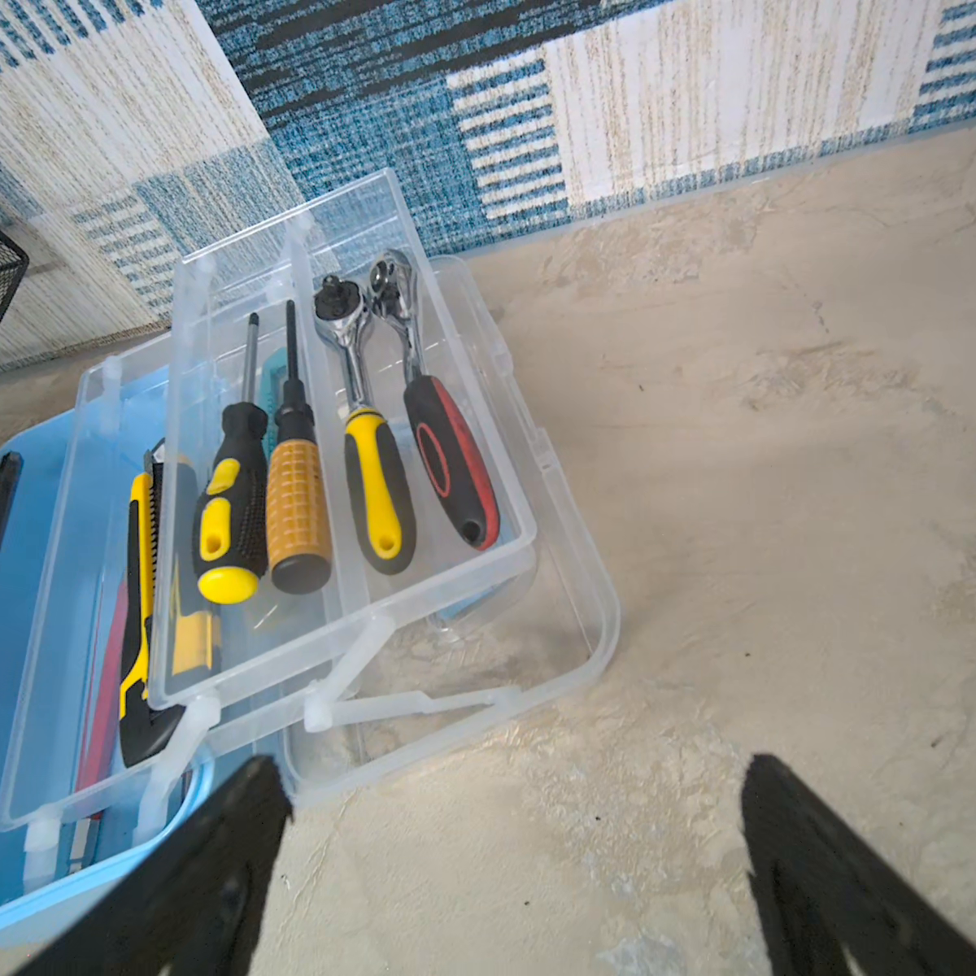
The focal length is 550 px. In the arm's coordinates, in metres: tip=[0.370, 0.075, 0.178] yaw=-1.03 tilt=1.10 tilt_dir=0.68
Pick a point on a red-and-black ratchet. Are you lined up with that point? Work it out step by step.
Red-and-black ratchet: pixel (447, 445)
Going straight down, the gripper lands at: (614, 853)
Error right in the picture ≈ -0.030 m
Error up in the picture ≈ 0.107 m
Picture right, in the arm's axes = (cos(yaw), sin(yaw)) = (cos(-1.03), sin(-1.03)) = (0.515, -0.857)
Picture up, in the arm's axes = (-sin(yaw), cos(yaw)) = (0.857, 0.515)
Move = error right × picture right + error up × picture up = -0.030 × (0.515, -0.857) + 0.107 × (0.857, 0.515) = (0.076, 0.081) m
Target = tip + move = (0.370, 0.075) + (0.076, 0.081) = (0.446, 0.156) m
Distance to move = √(0.076² + 0.081²) = 0.111 m
Lined up (within 0.02 m)? 0.111 ≥ 0.02, so no
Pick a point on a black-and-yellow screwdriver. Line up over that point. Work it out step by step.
Black-and-yellow screwdriver: pixel (230, 510)
Going straight down, the gripper lands at: (614, 853)
Error right in the picture ≈ -0.108 m
Error up in the picture ≈ 0.092 m
Picture right, in the arm's axes = (cos(yaw), sin(yaw)) = (cos(-1.03), sin(-1.03)) = (0.515, -0.857)
Picture up, in the arm's axes = (-sin(yaw), cos(yaw)) = (0.857, 0.515)
Move = error right × picture right + error up × picture up = -0.108 × (0.515, -0.857) + 0.092 × (0.857, 0.515) = (0.023, 0.140) m
Target = tip + move = (0.370, 0.075) + (0.023, 0.140) = (0.393, 0.215) m
Distance to move = √(0.023² + 0.140²) = 0.142 m
Already lined up (within 0.02 m)? 0.142 ≥ 0.02, so no
